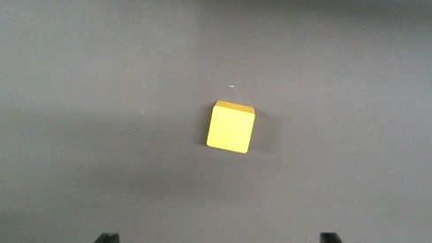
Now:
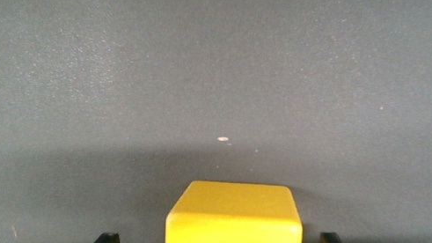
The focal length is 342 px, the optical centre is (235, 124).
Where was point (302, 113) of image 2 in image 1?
[263, 80]
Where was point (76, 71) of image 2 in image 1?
[179, 52]
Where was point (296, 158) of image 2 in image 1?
[258, 97]
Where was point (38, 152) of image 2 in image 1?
[159, 81]
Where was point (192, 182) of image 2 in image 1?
[218, 100]
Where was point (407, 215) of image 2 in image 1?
[296, 124]
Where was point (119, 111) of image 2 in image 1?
[193, 70]
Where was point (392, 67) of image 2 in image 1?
[299, 68]
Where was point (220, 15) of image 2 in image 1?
[238, 39]
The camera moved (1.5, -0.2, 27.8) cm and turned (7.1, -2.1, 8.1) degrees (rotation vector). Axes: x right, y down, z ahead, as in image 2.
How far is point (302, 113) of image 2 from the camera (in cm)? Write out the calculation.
Same point in image 1: (263, 80)
Lens distortion: small
With the camera's turn undone = (263, 80) rotated by (-7.1, 2.1, -8.1) degrees = (272, 118)
Shift in x = 272 - 302 = -30 px
Pixels from centre = 272 - 235 = 37 px
Depth = (focal length * move right - pixels from centre * move ahead) / shift = (342 * 1.5 - 37 * 27.8) / (-30) = (513 - 1028.6) / (-30) = -515.6 / (-30) = 17.2 cm
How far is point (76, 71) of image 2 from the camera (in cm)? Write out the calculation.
Same point in image 1: (179, 52)
Lens distortion: small
With the camera's turn undone = (179, 52) rotated by (-7.1, 2.1, -8.1) degrees = (186, 103)
Shift in x = 186 - 76 = 110 px
Pixels from centre = 186 - 235 = -49 px
Depth = (focal length * move right - pixels from centre * move ahead) / shift = (342 * 1.5 - (-49) * 27.8) / 110 = (513 - (-1362.2)) / 110 = 1875.2 / 110 = 17.0 cm
